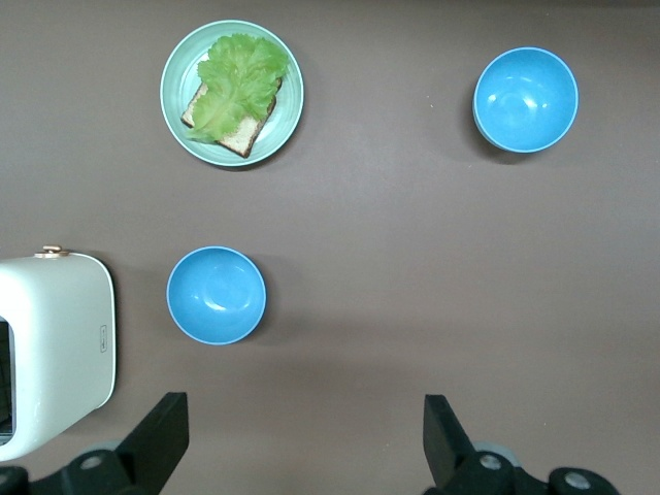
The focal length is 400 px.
Prompt: What's the camera's distance to the green plate at (173,114)?
Response: 56.0 centimeters

Prompt: Can you see whether the white toaster at (52,352) or point (170,437) is farther from the camera?
Response: the white toaster at (52,352)

Prompt: distance from camera to point (183,218)?
Response: 58.7 centimeters

Prompt: Tell me how far into the scene point (397,84) sits, measured from the camera.
Response: 56.7 centimeters

Prompt: Length of the straight line joining the white toaster at (52,352) and the green plate at (173,114)?
Response: 34.2 centimeters

